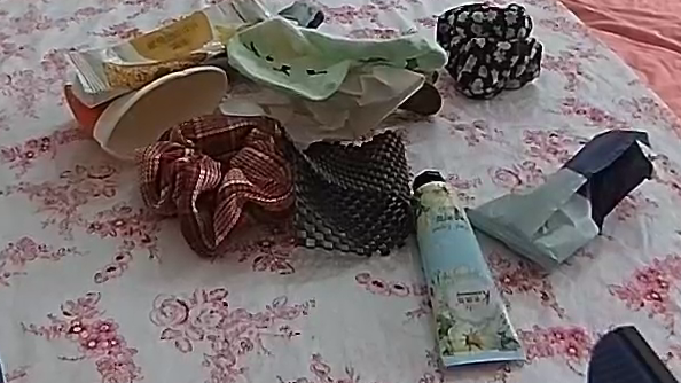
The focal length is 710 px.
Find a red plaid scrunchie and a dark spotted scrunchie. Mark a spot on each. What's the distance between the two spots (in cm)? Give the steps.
Red plaid scrunchie: pixel (217, 184), depth ≈ 34.4 cm
Dark spotted scrunchie: pixel (488, 48), depth ≈ 47.0 cm
Difference in the image plane ≈ 19.0 cm
Depth difference = 47.0 - 34.4 = 12.6 cm
Distance = √(difference in the image plane² + depth difference²) = √(19.0² + 12.6²) = 22.8 cm
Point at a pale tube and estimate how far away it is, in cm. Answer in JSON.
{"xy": [463, 275], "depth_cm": 31.2}
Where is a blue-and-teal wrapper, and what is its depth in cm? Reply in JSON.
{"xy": [566, 195], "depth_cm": 33.8}
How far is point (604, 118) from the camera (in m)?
0.460
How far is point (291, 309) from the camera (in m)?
0.315
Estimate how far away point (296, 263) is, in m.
0.341
